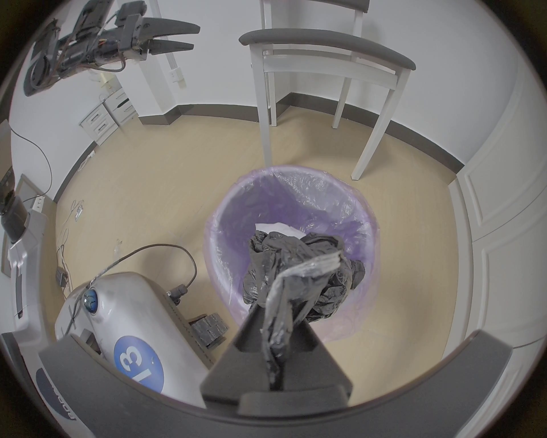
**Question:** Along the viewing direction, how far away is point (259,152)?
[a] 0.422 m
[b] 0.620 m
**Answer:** [b]

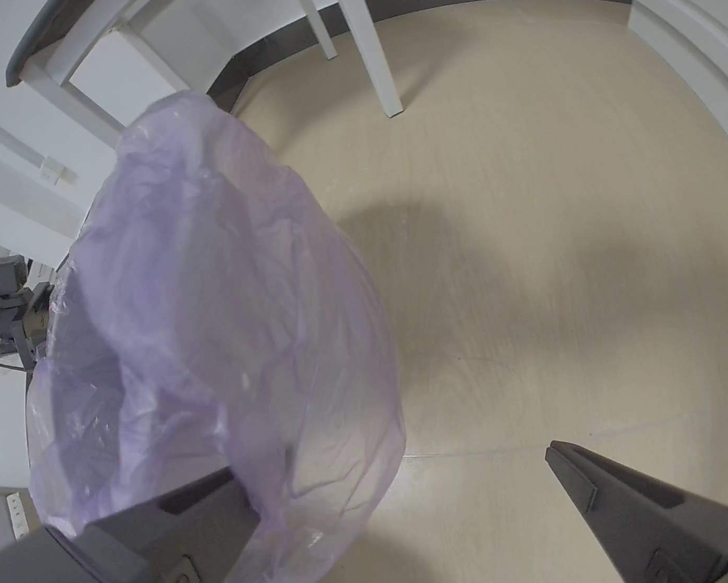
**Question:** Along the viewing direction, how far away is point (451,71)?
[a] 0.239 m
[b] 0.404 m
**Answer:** [b]

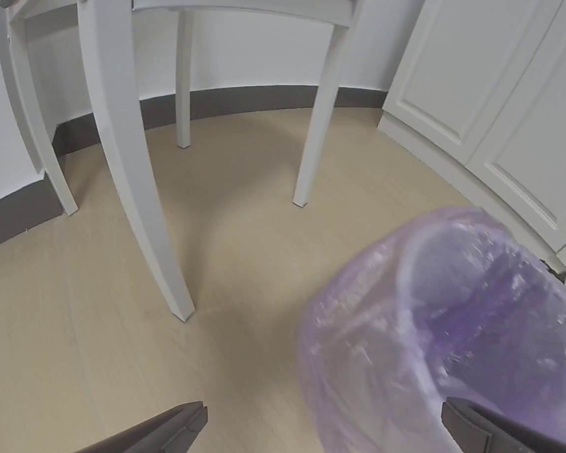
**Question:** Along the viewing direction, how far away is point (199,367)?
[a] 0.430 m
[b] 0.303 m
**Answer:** [b]

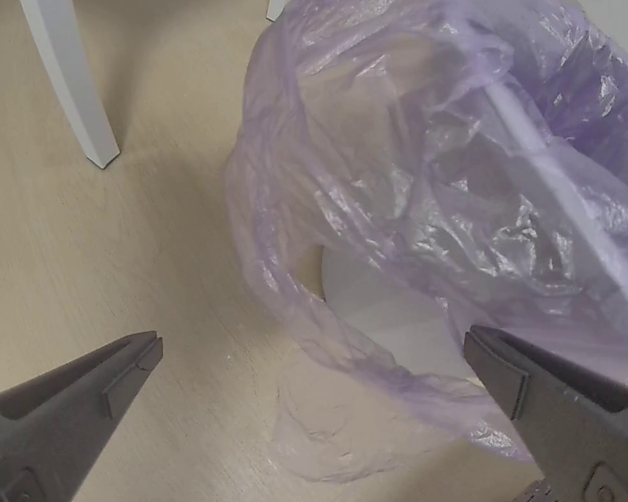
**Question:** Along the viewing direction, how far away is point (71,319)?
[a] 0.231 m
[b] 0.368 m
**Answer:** [a]

